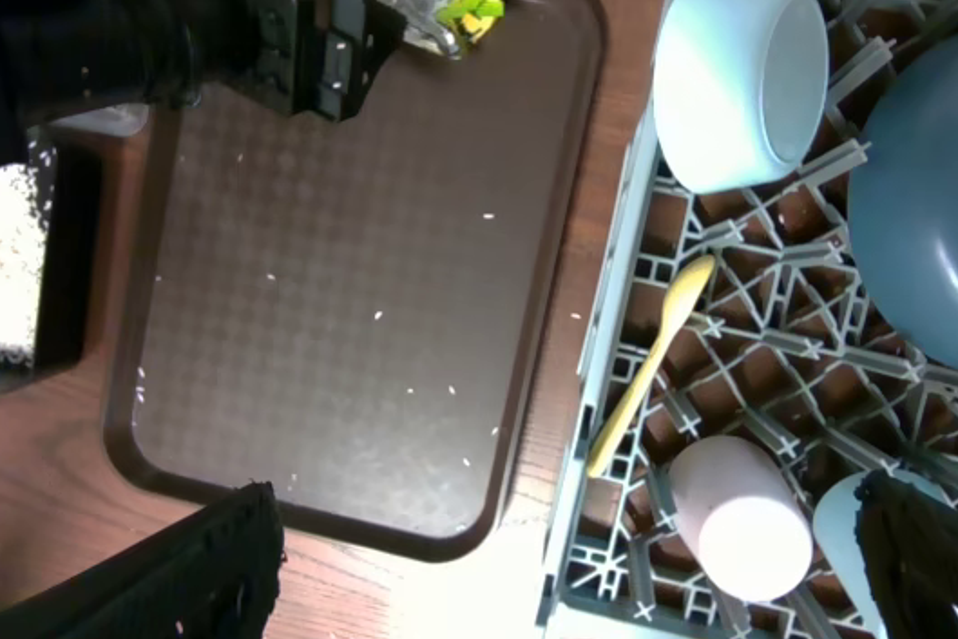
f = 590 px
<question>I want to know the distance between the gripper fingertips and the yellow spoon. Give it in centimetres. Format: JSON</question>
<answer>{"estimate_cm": 28.5}</answer>
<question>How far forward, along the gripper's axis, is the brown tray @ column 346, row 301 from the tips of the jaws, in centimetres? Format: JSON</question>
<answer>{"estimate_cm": 31.0}</answer>
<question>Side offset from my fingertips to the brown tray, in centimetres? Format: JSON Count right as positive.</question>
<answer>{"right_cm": -15.1}</answer>
